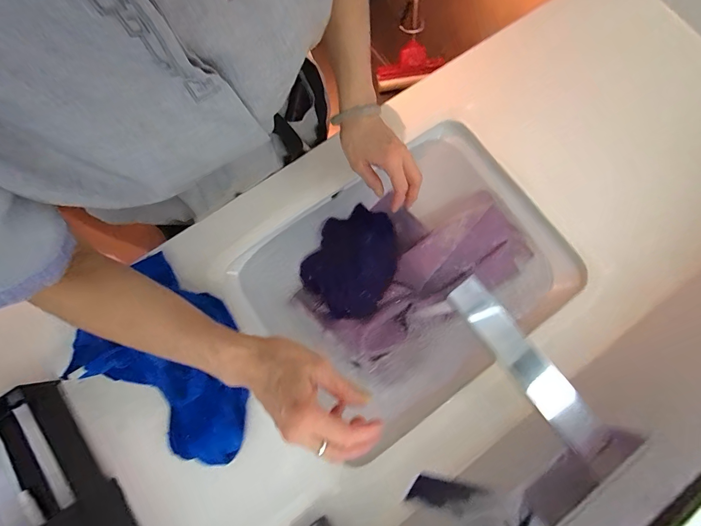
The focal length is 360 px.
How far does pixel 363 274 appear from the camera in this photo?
612 mm

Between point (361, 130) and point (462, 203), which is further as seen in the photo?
point (462, 203)

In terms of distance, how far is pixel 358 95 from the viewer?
1.469 feet

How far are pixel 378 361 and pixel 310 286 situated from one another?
16.3 cm

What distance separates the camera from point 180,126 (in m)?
0.273

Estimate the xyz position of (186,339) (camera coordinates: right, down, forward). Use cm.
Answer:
(-15.0, 7.0, 33.4)

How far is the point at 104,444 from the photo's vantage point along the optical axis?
47.9 cm

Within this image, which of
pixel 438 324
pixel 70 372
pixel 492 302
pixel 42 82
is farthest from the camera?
pixel 438 324

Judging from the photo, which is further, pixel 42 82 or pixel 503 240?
pixel 503 240

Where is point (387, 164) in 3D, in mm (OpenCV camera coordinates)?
(47, -127, 473)

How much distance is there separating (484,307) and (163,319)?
1.014 ft

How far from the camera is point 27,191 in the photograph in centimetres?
23.6

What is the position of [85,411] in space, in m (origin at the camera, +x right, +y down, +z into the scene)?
(-0.353, 0.197, 0.486)

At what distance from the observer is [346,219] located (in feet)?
2.068

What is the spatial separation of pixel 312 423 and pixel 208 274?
32.3cm

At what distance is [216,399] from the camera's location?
1.502ft

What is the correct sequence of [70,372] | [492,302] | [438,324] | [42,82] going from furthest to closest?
[438,324], [70,372], [492,302], [42,82]

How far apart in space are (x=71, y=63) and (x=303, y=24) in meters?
0.169

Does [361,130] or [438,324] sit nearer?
[361,130]

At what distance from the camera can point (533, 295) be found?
24.33 inches

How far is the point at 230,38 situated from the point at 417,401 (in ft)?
1.656

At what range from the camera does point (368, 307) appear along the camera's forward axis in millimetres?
598

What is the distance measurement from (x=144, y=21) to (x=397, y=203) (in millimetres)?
371
